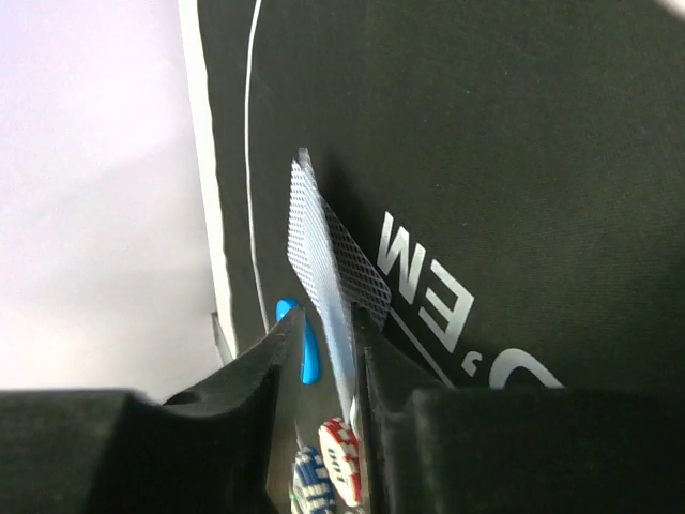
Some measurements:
The image puts pixel x=395, y=92 at a depth of 10.9 cm.
The estimated depth of pixel x=308, y=278 from the camera is 20.6 cm.
Looking through the camera, pixel x=10, y=326 is about 50.9 cm away.
Between pixel x=395, y=92 and pixel x=308, y=278, the distance is 11.5 cm.
In this image, the depth of pixel x=166, y=177 is roughly 48.1 cm.
From the lens, pixel x=264, y=220 is about 25.7 cm away.
Between pixel x=367, y=59 and pixel x=257, y=477, the object deeper in the scene is pixel x=367, y=59.
